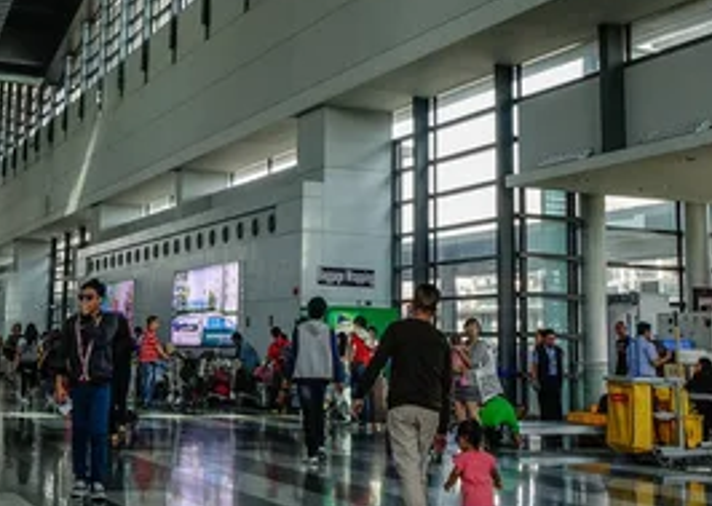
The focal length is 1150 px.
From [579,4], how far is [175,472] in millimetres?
10338

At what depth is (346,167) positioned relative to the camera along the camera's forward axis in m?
24.8

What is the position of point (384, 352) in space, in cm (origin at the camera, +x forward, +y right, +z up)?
(718, 17, -60)

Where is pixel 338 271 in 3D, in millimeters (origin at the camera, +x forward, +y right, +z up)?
(24182, -376, -376)

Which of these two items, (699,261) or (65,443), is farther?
(699,261)

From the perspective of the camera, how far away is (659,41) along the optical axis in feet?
61.6

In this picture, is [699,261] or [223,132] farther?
[223,132]

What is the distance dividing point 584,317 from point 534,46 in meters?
4.89

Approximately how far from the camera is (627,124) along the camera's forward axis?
19012mm

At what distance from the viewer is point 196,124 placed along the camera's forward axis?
31.4m

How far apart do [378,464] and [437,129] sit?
12.8 meters

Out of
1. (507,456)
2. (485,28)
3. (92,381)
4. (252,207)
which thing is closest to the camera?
(92,381)

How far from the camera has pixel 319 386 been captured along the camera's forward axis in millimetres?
12401

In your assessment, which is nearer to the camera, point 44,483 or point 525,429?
point 44,483

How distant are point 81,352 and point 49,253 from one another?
45696 millimetres

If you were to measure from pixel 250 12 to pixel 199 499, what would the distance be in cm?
2084

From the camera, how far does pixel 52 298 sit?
52.0 meters

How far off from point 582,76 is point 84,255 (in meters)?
26.9

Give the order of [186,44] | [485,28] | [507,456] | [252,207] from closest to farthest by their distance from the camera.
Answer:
[507,456] < [485,28] < [252,207] < [186,44]

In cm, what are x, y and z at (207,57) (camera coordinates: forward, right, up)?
(3103, -406, 533)

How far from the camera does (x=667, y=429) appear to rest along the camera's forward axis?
14.5m

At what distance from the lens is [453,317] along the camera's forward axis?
909 inches

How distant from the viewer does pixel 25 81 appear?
51695 mm
